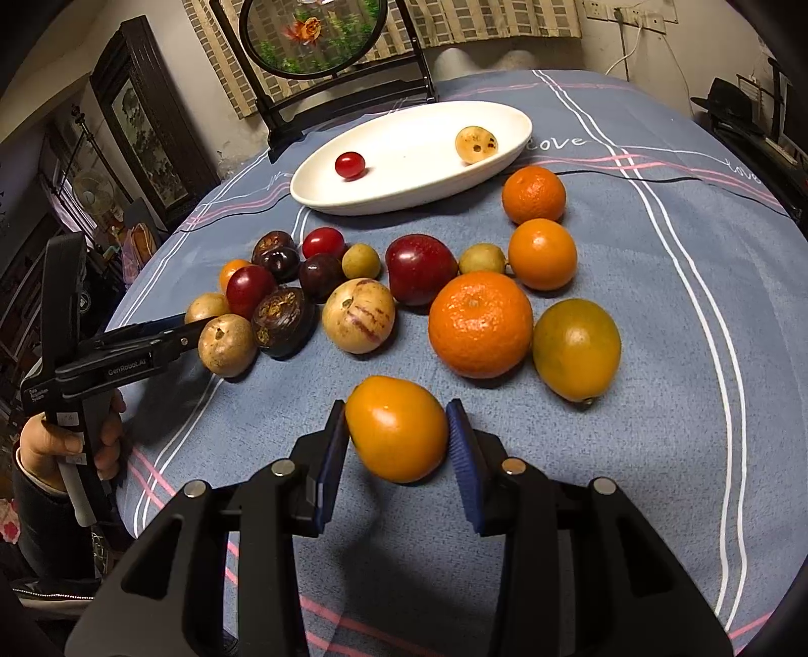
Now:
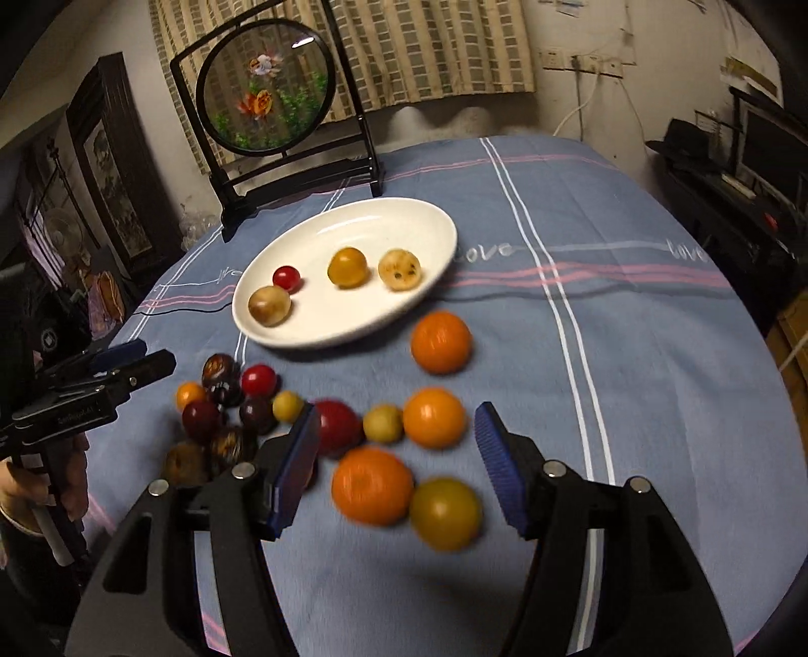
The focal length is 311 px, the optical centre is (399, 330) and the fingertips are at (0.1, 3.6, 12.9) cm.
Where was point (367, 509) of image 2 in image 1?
[483, 341]
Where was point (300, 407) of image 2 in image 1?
[377, 261]
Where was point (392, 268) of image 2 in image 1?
[471, 139]
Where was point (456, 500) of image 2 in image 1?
[596, 325]
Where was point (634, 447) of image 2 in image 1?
[739, 309]
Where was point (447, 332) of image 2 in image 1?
[545, 180]
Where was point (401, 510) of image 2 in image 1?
[523, 348]
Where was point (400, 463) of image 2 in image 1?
[519, 284]
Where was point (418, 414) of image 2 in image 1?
[528, 242]
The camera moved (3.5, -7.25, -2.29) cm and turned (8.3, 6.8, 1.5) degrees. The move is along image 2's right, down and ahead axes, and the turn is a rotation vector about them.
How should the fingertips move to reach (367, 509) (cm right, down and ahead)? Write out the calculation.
Match in image 1: (483, 341)
Lens distortion: too large to triangulate
Depth ≈ 13.9 cm
Right of the camera ≈ -1.6 cm
Down from the camera ≈ 9.1 cm
From the fingertips = (right, down, depth) − fingertips = (-1.6, 9.1, 13.9) − (0.1, 3.6, 12.9) = (-1.7, 5.5, 1.0) cm
Is that point where the fingertips would close? no
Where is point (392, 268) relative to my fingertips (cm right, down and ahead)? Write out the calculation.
Match in image 1: (471, 139)
Lens distortion: too large to triangulate
Depth ≈ 27.2 cm
Right of the camera = (x − centre x) × depth / focal length = (392 − 399) × 27.2 / 311 = -0.6 cm
Down from the camera = (y − centre y) × depth / focal length = (268 − 330) × 27.2 / 311 = -5.4 cm
From the fingertips = (right, down, depth) − fingertips = (-0.6, -5.4, 27.2) − (0.1, 3.6, 12.9) = (-0.7, -9.0, 14.3) cm
Is that point where the fingertips would close? no
